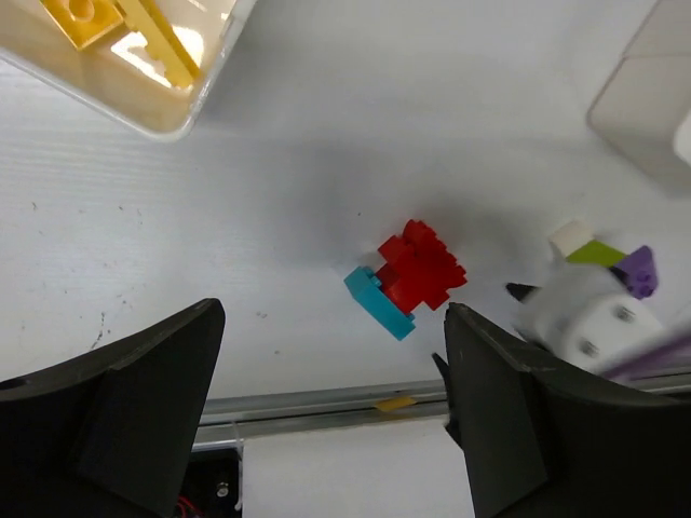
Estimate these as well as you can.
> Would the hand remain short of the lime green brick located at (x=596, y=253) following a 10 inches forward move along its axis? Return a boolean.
False
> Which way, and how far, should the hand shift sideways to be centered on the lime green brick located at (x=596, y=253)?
22.6 centimetres to the right
